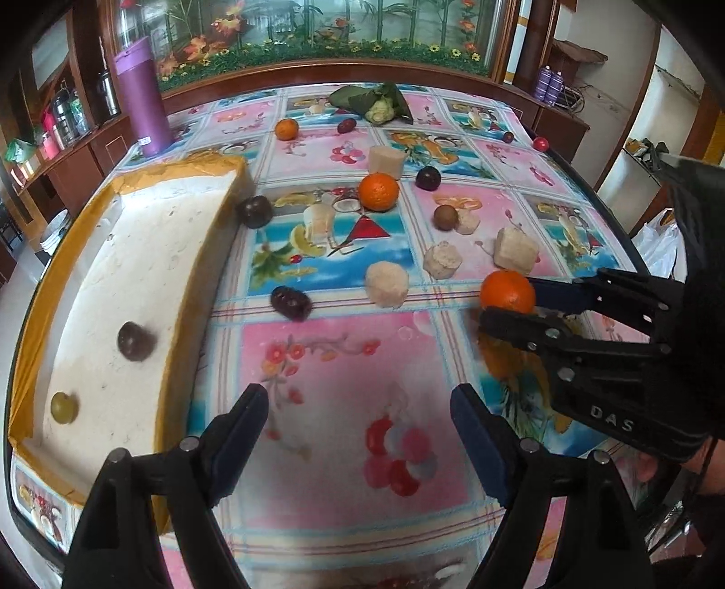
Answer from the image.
Quick one: the leafy vegetable located at (379, 105) or the brown fruit located at (445, 216), which is farther out from the camera?
Options: the brown fruit | the leafy vegetable
the leafy vegetable
Please tell me whether the dark plum located at (135, 341) or the spot at pixel (501, 184) is farther from the camera.
Options: the spot at pixel (501, 184) | the dark plum located at (135, 341)
the spot at pixel (501, 184)
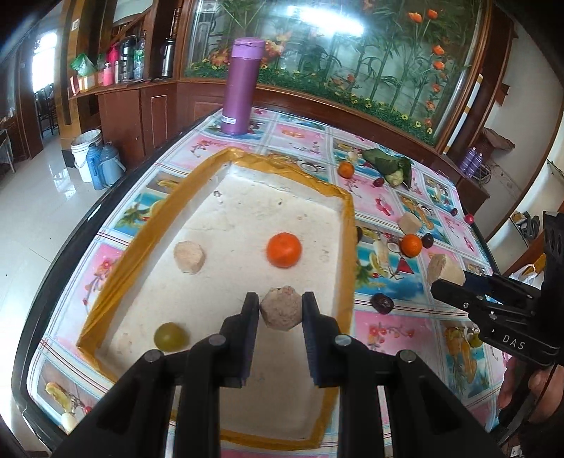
Quick one: the purple flask located at (243, 87) or the dark date located at (381, 303), which is farther out from the camera?
Options: the purple flask | the dark date
the purple flask
Please tell me whether the spot at pixel (447, 164) or the green grape located at (170, 336) is farther from the camera.
Options: the green grape located at (170, 336) | the spot at pixel (447, 164)
the spot at pixel (447, 164)
